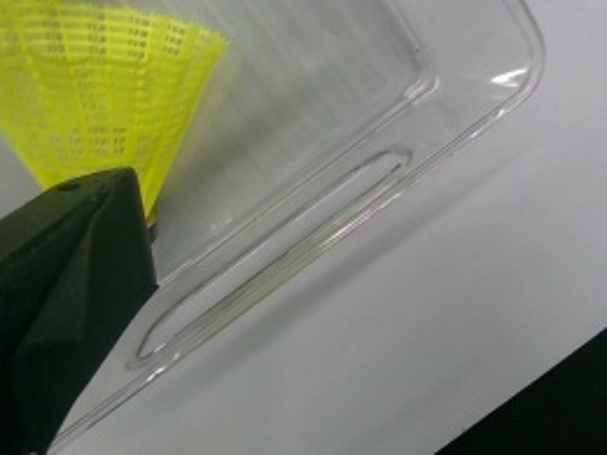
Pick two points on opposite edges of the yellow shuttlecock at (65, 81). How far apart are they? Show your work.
True span ≈ 5.3 cm
Endpoints: (41, 182), (84, 5)
Span in the image = √((84 − 41)² + (182 − 5)²) = 182 px
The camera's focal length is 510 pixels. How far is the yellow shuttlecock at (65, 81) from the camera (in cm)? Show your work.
Distance from the camera = focal length × true span / span in the image = 510 × 5.3 / 182 = 14.9 cm
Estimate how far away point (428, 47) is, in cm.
17.8
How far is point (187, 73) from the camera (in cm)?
15.1
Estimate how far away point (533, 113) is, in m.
0.19
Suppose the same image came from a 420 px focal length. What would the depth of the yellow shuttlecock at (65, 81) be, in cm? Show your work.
Distance from the camera = focal length × true span / span in the image = 420 × 5.3 / 182 = 12.2 cm
